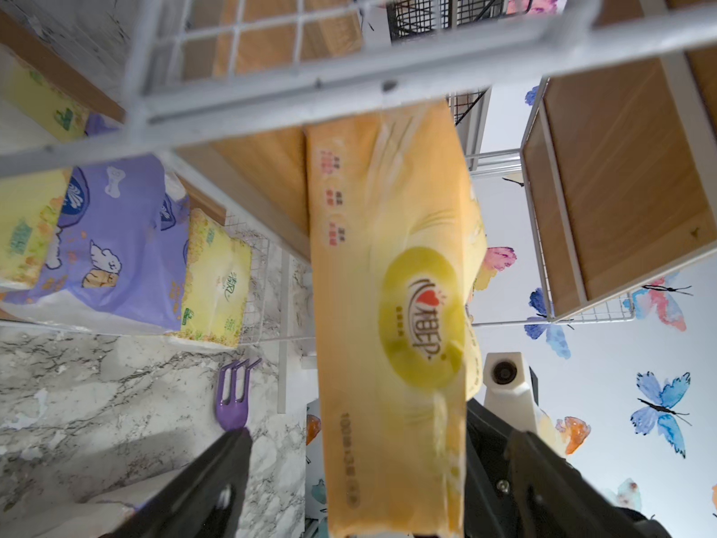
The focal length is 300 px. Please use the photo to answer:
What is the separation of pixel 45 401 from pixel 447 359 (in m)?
0.308

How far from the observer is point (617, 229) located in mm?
185

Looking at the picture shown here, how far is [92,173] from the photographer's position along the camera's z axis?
225 millimetres

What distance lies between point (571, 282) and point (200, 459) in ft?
0.952

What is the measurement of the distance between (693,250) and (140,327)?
352mm

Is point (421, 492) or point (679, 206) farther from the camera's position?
point (679, 206)

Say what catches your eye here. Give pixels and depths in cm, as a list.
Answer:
- lavender pack (122, 251): 23.7 cm

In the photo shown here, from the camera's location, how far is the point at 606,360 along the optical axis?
0.580 m

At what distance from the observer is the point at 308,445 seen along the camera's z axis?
0.691m

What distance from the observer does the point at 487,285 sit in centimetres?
67.0

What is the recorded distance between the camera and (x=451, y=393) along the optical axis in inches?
3.17

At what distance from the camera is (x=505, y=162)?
27.23 inches

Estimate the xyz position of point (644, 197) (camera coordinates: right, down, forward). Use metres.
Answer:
(0.161, -0.038, 0.160)

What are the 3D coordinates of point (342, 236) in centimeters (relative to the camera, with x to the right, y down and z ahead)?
(-0.4, -0.9, 9.0)

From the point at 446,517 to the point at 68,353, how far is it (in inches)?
12.08

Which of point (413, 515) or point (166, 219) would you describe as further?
point (166, 219)

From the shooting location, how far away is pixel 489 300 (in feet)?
2.172

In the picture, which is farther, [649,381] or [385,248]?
[649,381]
